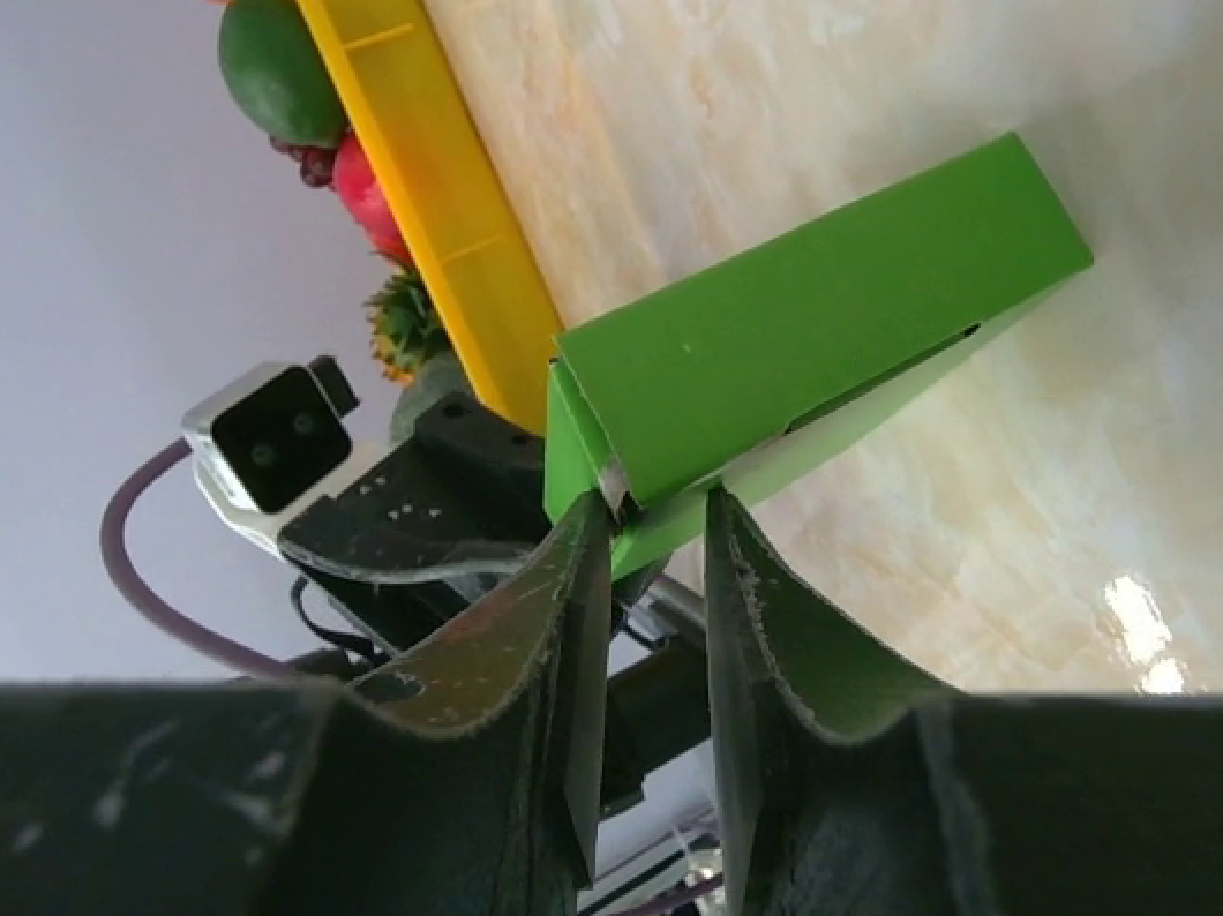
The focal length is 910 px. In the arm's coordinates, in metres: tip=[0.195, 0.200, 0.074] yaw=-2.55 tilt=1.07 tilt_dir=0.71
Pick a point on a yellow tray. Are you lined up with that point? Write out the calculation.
Yellow tray: pixel (361, 8)
Going straight down, the gripper lands at: (821, 432)
Gap right in the image: about -0.410 m
Gap up in the image: about -0.158 m, ignoring height (the point only appears above the landing spot because of the viewpoint)
Image right, in the arm's axes = (cos(yaw), sin(yaw)) = (cos(-2.55), sin(-2.55)) = (-0.830, -0.558)
Image up, in the arm's axes = (-sin(yaw), cos(yaw)) = (0.558, -0.830)
Move = gap right * image right + gap up * image up = -0.410 * (-0.830, -0.558) + (-0.158) * (0.558, -0.830) = (0.252, 0.360) m
Target = tip + move = (0.195, 0.200) + (0.252, 0.360) = (0.447, 0.560) m
Length of the move = sqrt(0.252^2 + 0.360^2) = 0.439 m
Lined up (within 0.02 m)? 0.439 >= 0.02, so no
